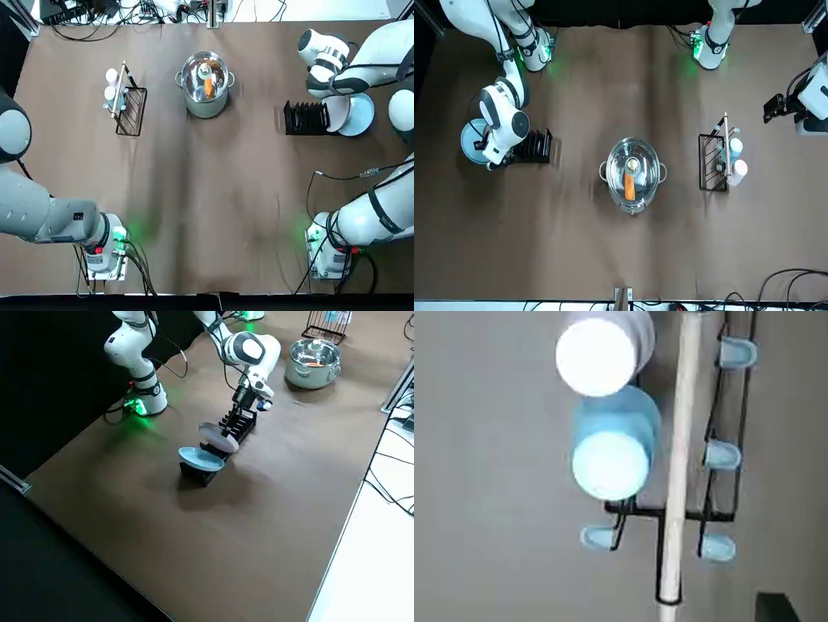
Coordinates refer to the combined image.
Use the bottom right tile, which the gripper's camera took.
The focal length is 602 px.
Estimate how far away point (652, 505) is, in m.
0.611
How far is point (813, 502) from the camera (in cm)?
59.9
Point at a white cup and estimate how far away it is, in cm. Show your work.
Location: (607, 345)
Opposite edges: (571, 311), (634, 373)
Size in the image = sqrt((634 - 571)**2 + (373 - 311)**2) = 88 px
Physical size ~ 6.3 cm
Distance from the camera = focal length * physical size / size in the image = 602 * 6.3 / 88 = 43.1 cm
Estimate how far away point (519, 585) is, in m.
0.643
